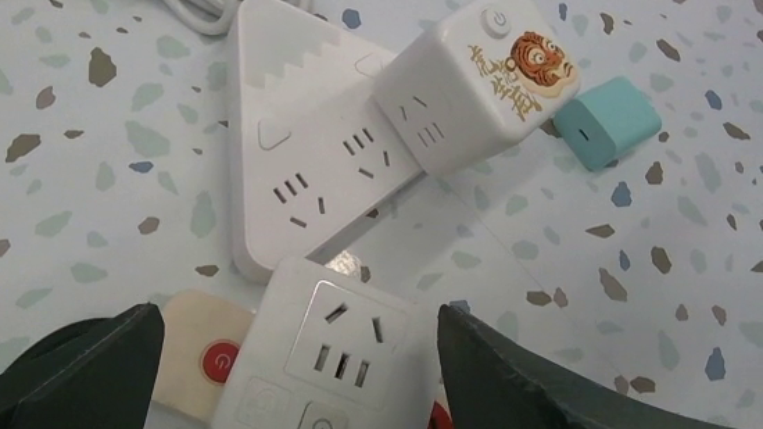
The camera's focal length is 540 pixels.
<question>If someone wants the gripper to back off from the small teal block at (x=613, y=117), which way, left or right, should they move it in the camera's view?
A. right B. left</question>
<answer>B. left</answer>
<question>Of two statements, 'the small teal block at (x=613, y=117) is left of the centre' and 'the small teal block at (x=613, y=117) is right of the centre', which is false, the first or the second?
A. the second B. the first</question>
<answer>B. the first</answer>
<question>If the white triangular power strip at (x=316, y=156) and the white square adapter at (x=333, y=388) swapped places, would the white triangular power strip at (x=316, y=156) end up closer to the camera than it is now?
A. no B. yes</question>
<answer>B. yes</answer>
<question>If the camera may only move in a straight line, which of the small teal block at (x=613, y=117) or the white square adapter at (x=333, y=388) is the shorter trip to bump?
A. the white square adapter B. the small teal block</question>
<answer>A. the white square adapter</answer>
